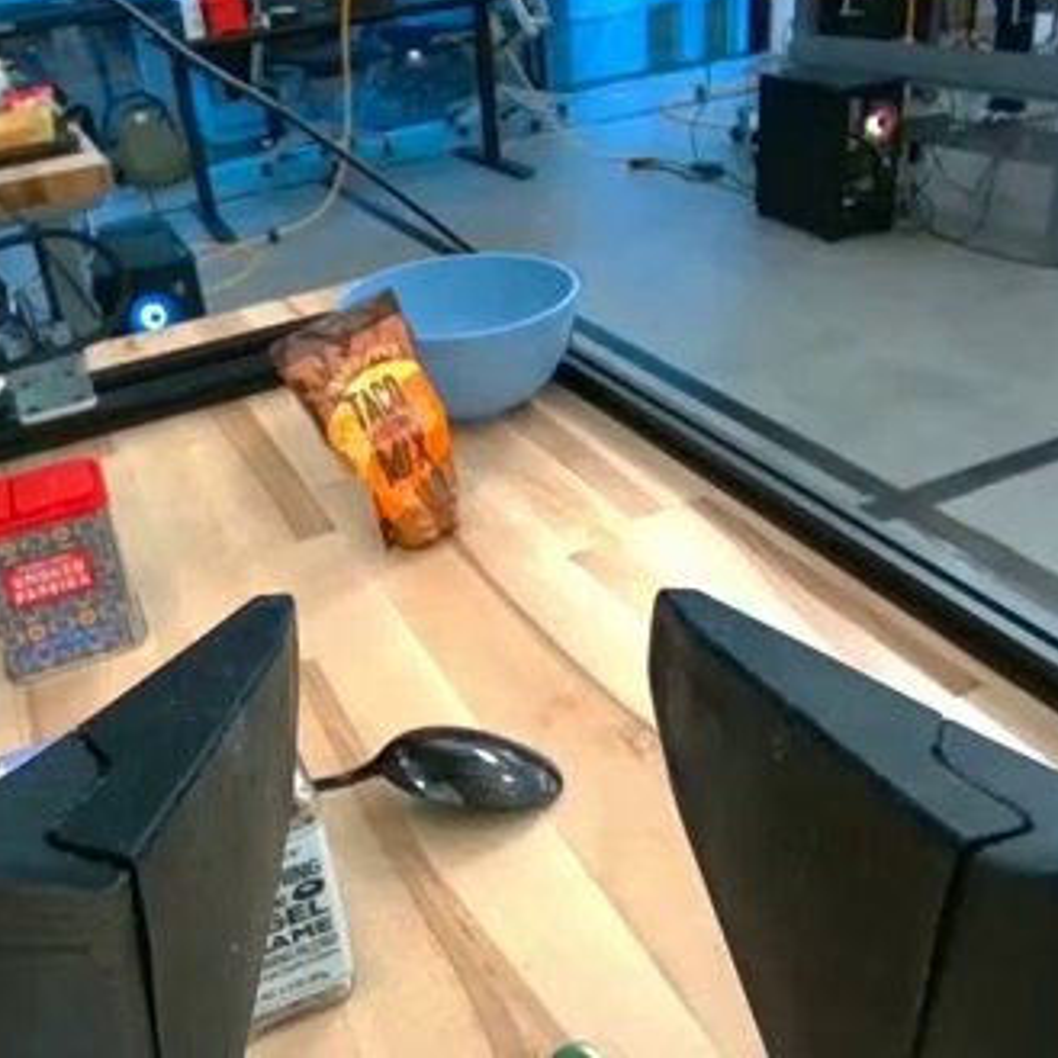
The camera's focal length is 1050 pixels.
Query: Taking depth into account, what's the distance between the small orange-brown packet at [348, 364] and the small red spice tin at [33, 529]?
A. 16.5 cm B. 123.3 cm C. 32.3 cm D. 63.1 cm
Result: A
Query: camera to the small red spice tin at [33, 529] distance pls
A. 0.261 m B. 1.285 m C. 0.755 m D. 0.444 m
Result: D
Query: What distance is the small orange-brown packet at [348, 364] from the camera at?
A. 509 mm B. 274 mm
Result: A
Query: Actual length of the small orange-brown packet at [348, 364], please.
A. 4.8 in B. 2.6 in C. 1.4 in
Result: A
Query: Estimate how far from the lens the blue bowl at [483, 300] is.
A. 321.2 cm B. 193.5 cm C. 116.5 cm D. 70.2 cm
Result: D
